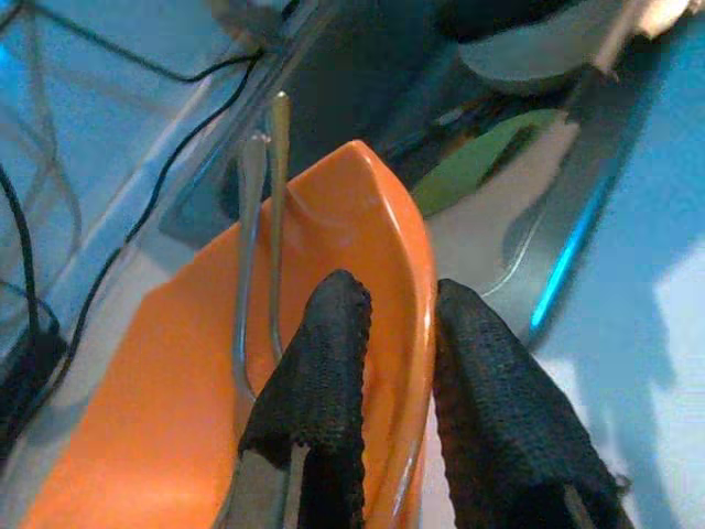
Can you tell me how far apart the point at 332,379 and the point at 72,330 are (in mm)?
485

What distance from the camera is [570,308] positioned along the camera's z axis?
154 mm

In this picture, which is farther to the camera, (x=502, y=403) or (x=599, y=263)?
(x=599, y=263)

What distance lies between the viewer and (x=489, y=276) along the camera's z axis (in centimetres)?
17.7

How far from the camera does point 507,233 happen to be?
184mm

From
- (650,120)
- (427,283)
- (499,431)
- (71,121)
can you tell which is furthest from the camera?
(71,121)

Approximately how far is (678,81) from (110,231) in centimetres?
50.7

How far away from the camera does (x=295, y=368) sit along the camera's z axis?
69 millimetres

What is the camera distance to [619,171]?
0.168 meters

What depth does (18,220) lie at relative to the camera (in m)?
0.414

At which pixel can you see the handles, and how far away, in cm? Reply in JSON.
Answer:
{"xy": [278, 223], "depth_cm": 17.3}

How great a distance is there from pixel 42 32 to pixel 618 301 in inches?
20.27

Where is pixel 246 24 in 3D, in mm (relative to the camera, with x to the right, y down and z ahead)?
(-121, -262, 478)

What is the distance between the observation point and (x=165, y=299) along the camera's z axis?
22.6cm

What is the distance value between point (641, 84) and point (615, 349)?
109 mm

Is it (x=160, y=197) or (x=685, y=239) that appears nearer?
(x=685, y=239)

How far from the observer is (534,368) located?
0.069 meters

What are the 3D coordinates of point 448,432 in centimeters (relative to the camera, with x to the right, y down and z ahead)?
(1.6, 2.9, 7.7)
